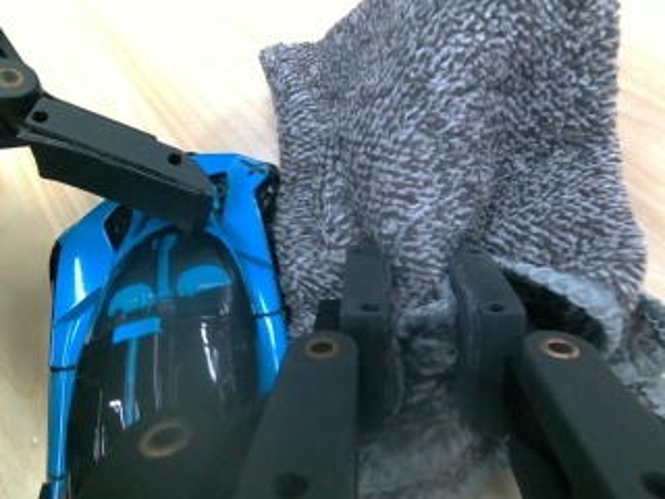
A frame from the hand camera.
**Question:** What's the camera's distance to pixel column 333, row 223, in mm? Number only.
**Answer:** 91

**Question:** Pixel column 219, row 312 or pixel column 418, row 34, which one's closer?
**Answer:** pixel column 418, row 34

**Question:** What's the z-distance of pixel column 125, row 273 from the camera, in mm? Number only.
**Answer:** 125

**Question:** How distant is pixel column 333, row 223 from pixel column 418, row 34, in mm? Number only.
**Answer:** 38

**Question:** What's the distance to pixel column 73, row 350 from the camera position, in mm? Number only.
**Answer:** 120

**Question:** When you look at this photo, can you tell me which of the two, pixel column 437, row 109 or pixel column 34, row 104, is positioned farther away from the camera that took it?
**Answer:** pixel column 34, row 104

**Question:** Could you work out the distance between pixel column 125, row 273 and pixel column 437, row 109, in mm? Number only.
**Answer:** 93

